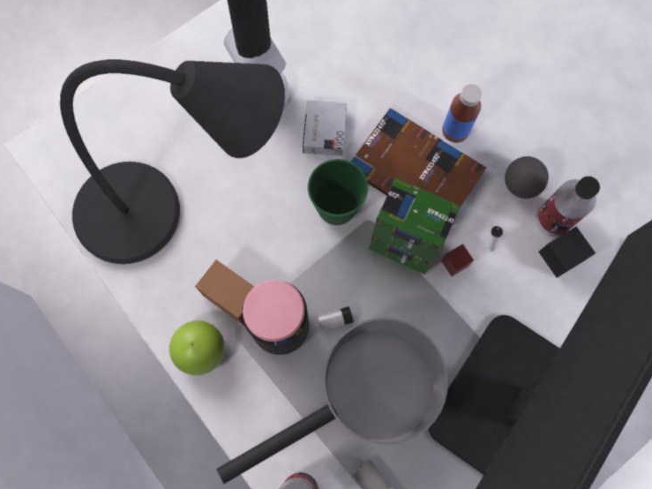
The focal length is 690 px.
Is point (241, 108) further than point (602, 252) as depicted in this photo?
No

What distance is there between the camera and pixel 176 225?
109.4 centimetres

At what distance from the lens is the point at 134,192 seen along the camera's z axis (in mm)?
1097

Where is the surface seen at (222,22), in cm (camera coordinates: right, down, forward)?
(-17.8, -38.3, 119.8)

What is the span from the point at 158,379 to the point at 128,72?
1115mm

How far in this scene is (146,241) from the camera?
1077 millimetres

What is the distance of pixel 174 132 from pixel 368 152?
1.053 ft

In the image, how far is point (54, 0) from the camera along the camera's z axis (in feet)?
6.262

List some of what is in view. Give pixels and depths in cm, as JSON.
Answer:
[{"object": "jar", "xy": [276, 317], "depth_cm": 91.3}, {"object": "box", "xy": [412, 226], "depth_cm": 93.1}, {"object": "cup", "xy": [337, 191], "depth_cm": 111.4}, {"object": "battery", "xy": [335, 319], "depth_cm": 103.8}]

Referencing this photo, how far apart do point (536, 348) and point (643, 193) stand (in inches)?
12.47

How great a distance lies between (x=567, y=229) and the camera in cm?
106.0

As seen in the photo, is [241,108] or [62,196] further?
[62,196]

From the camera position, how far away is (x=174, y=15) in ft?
6.226

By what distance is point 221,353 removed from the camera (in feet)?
3.288

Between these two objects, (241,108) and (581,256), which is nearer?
(241,108)

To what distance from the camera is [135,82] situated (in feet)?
3.831

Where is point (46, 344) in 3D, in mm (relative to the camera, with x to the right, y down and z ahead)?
(-609, 218, 1517)

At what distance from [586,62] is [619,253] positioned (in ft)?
1.328
